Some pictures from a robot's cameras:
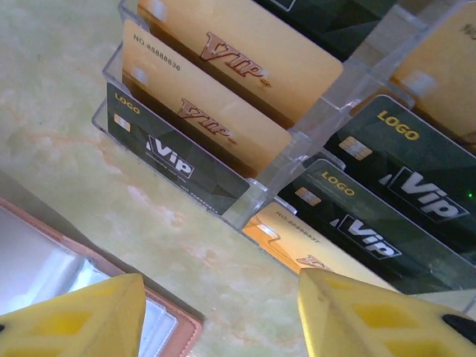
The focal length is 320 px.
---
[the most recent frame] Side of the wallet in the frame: left.
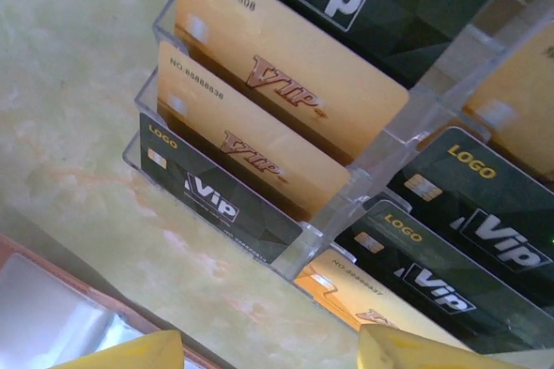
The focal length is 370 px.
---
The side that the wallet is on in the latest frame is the left.
